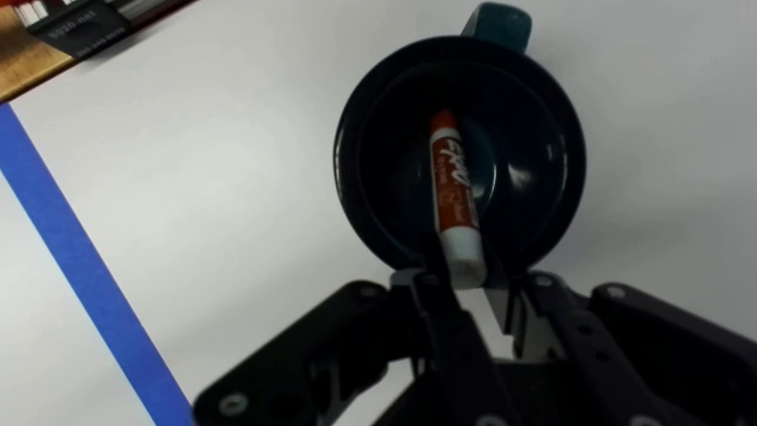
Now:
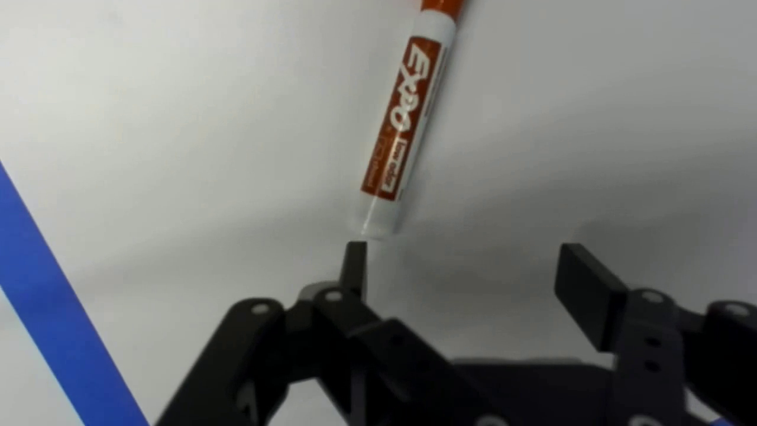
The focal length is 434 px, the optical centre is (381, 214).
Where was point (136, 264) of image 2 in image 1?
out of view
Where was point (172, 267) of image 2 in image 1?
out of view
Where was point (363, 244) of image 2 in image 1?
on the gripper
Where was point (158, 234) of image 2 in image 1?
out of view
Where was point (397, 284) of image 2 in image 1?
out of view
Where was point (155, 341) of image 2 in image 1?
out of view
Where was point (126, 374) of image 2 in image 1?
out of view
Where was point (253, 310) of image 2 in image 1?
on the gripper
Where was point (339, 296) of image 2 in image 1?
on the gripper
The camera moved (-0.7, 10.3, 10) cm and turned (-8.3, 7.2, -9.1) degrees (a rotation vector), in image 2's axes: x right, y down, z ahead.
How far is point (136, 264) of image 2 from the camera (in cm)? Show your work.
In image 1: out of view, so can't triangulate
Depth by eye ≈ 18.0 cm
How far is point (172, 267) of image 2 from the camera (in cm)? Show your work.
In image 1: out of view, so can't triangulate
Depth by eye ≈ 18.3 cm
